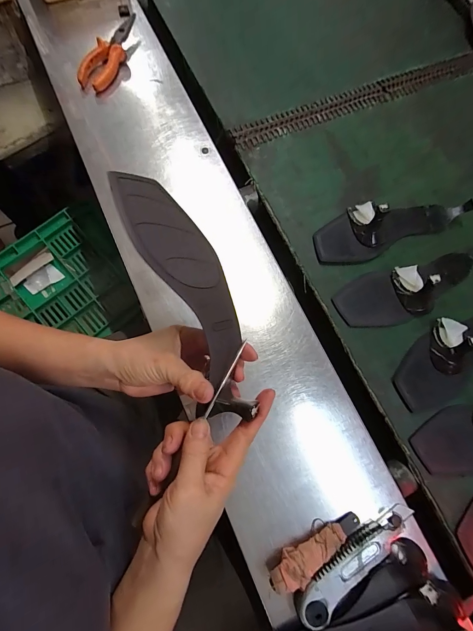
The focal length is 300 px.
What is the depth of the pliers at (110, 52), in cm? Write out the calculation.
Opposite edges: (134, 12), (92, 89)
True span parallel to the image plane ≈ 14.4 cm
Apparent span = sqrt((134 - 92)^2 + (89 - 12)^2) = 88 px
Distance = focal length * true span / apparent span = 300 * 14.4 / 88 = 49.1 cm
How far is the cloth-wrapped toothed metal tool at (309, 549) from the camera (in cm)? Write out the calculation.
Opposite edges: (350, 512), (277, 593)
True span parallel to the image plane ≈ 11.8 cm
Apparent span = sqrt((350 - 277)^2 + (593 - 512)^2) = 109 px
Distance = focal length * true span / apparent span = 300 * 11.8 / 109 = 32.5 cm
